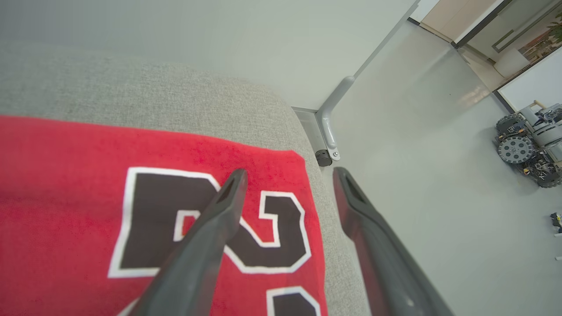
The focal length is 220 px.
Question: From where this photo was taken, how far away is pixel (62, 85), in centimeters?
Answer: 17.4 cm

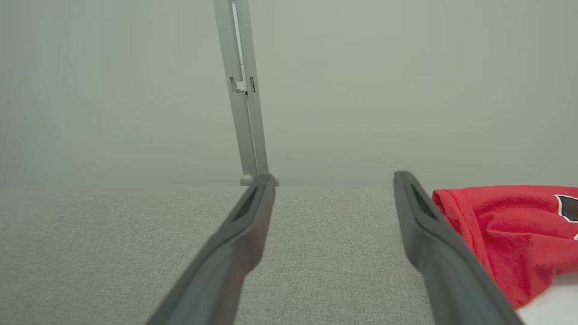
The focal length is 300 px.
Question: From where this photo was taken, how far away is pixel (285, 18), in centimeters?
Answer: 66.4 cm

